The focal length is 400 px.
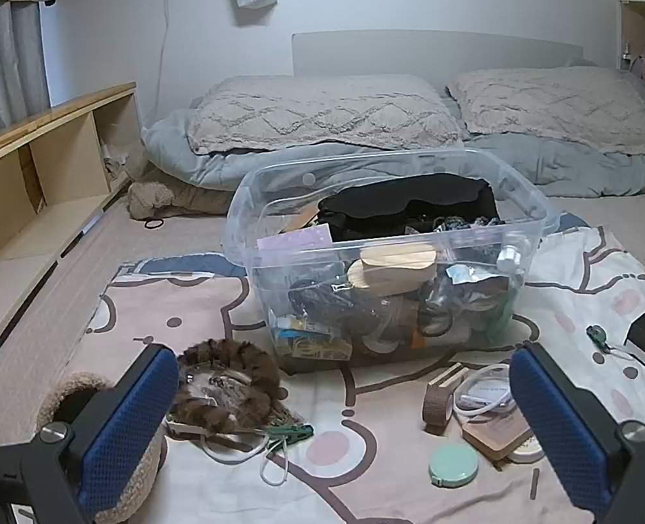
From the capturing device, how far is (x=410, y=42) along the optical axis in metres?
1.171

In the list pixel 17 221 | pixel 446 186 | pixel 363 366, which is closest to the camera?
pixel 363 366

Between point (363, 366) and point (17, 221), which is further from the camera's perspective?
point (17, 221)

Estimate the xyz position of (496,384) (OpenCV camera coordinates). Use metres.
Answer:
(0.205, 0.150, 0.425)

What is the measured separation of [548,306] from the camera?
537 mm

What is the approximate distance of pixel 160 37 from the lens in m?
1.096

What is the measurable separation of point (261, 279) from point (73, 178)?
89.4 cm

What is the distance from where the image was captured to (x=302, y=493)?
346mm

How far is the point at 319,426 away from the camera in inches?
16.52

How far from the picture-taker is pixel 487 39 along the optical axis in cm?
116.8

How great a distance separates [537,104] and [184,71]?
1.119 m

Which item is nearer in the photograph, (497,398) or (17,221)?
(497,398)

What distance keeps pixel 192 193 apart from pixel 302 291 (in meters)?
0.578

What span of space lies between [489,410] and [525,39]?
138.3 centimetres

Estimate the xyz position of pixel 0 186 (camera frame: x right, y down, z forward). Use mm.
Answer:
(-869, -181, 793)

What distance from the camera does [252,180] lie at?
1.791 feet

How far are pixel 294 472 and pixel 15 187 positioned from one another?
105.8 cm

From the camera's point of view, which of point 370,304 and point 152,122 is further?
point 152,122

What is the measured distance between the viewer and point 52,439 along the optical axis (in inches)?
2.62

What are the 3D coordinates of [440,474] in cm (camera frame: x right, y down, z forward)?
(11.2, 21.1, 33.7)

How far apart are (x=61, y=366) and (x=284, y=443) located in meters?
0.355

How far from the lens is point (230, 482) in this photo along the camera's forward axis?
1.170 ft

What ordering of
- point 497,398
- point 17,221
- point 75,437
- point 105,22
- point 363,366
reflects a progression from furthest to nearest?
point 105,22, point 17,221, point 363,366, point 497,398, point 75,437
